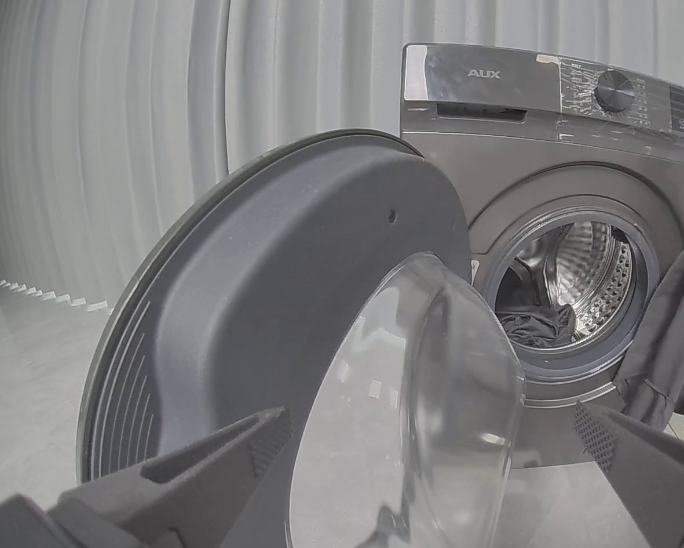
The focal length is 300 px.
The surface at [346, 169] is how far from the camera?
The surface at [346, 169] has a depth from the camera of 137 mm.

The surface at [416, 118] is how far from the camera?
The surface at [416, 118] has a depth from the camera of 364 mm.

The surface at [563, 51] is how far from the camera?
The surface at [563, 51] has a depth from the camera of 618 mm.

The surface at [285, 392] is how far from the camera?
The surface at [285, 392] has a depth from the camera of 125 mm.

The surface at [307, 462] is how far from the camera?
The surface at [307, 462] has a depth from the camera of 142 mm.

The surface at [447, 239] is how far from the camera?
The surface at [447, 239] has a depth from the camera of 278 mm.

